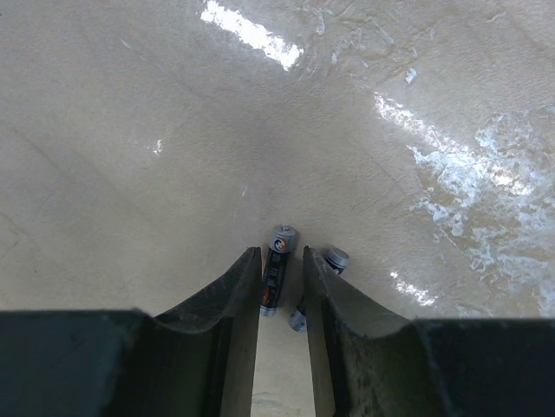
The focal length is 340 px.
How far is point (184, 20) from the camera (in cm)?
13.8
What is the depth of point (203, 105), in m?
0.146
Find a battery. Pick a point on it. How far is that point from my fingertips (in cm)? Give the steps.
Where the fingertips would meet: at (281, 255), depth ≈ 14.9 cm
Battery: at (284, 236), depth ≈ 14.9 cm
Forward = object depth - fingertip depth = 14.9 - 14.9 = 0.0 cm
Right of the fingertips ≈ 0.1 cm
Down from the fingertips ≈ -0.8 cm
Total distance = sqrt(forward^2 + right^2 + down^2) = sqrt(0.0^2 + 0.1^2 + (-0.8)^2) = 0.8 cm
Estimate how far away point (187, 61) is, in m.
0.142
